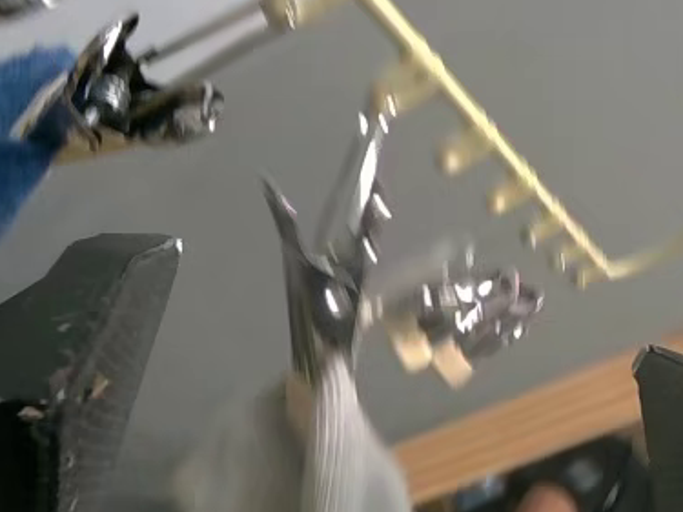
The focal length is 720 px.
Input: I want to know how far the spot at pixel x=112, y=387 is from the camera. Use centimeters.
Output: About 7.2cm
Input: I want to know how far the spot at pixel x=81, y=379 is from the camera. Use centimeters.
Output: About 6.6cm
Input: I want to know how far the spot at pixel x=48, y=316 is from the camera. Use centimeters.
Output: About 7.1cm
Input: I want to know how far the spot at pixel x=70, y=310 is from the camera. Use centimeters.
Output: About 7.2cm
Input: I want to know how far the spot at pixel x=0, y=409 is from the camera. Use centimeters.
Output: About 6.1cm
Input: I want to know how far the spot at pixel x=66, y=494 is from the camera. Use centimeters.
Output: About 6.4cm
